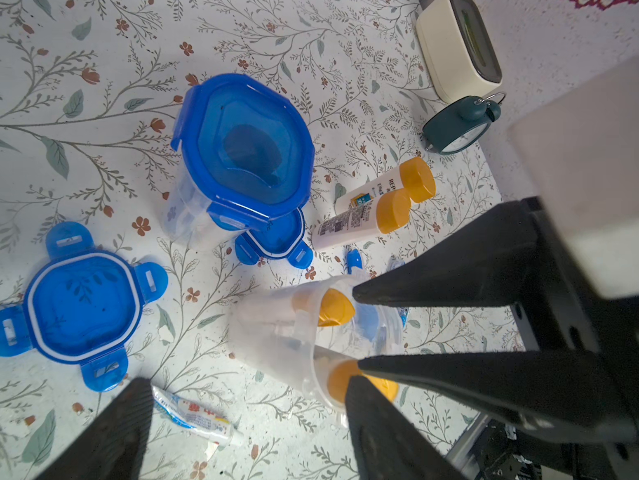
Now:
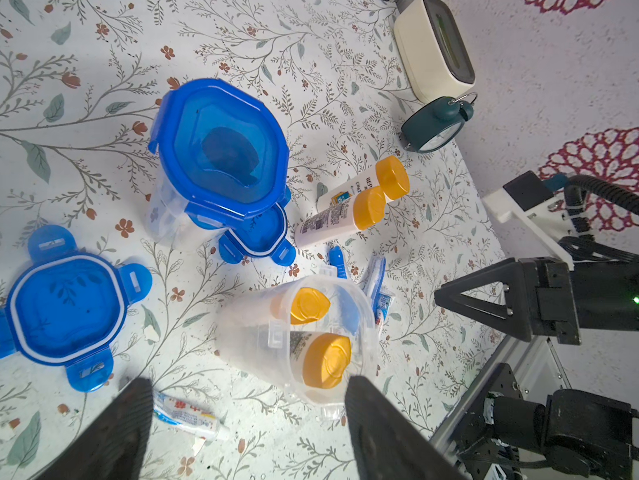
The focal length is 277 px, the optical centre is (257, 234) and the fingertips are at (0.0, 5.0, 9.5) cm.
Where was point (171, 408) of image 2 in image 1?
[184, 411]
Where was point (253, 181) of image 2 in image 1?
[276, 181]
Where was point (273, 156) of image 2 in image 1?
[298, 155]
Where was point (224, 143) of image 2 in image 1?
[246, 140]
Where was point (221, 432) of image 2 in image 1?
[234, 437]
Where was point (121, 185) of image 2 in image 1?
[138, 183]
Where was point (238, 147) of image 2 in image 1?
[261, 145]
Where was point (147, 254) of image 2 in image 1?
[163, 252]
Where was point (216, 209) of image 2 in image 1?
[240, 210]
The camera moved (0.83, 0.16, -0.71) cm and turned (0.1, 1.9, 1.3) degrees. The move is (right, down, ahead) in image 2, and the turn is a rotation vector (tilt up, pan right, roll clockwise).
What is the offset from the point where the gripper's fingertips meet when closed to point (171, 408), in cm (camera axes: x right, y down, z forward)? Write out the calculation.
Match in image 1: (184, 411)
Lens distortion: small
With the camera's turn undone = (184, 411) rotated by (-0.1, -1.9, -1.3) degrees = (178, 415)
Parallax in x = 178 - 171 = 7 px, too small to triangulate
Depth ≈ 23.8 cm
Right of the camera ≈ -7.3 cm
Down from the camera ≈ 13.9 cm
From the fingertips = (right, down, depth) - fingertips = (-7.3, 13.9, 23.8) - (0.0, 5.0, 9.5) = (-7.3, 8.9, 14.3) cm
Between the fingers? no
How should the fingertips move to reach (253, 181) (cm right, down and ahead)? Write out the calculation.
Match in image 1: (276, 181)
Lens distortion: small
With the camera's turn undone = (276, 181) rotated by (-0.1, -1.9, -1.3) degrees = (266, 181)
Parallax in x = 266 - 253 = 13 px
Pixels from centre = 266 - 257 = 9 px
Depth = (focal length · move right - pixels from centre · move ahead) / parallax = (277 · 0.83 - 9 · (-0.71)) / 13 = (229.91 - (-6.39)) / 13 = 236.3 / 13 = 18.2 cm
Right of the camera ≈ -0.2 cm
Down from the camera ≈ -3.3 cm
From the fingertips = (right, down, depth) - fingertips = (-0.2, -3.3, 18.2) - (0.0, 5.0, 9.5) = (-0.2, -8.3, 8.7) cm
Between the fingers? no
